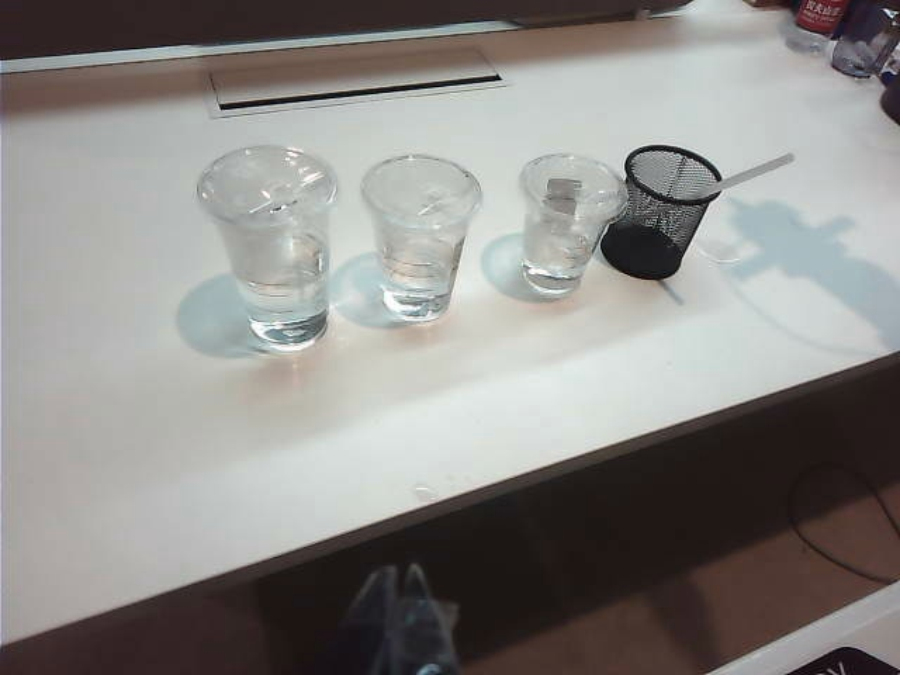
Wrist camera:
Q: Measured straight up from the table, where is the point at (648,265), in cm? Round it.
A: 2cm
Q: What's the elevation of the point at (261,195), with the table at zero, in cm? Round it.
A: 15cm
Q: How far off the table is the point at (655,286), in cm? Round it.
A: 0cm
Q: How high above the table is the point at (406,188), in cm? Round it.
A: 12cm
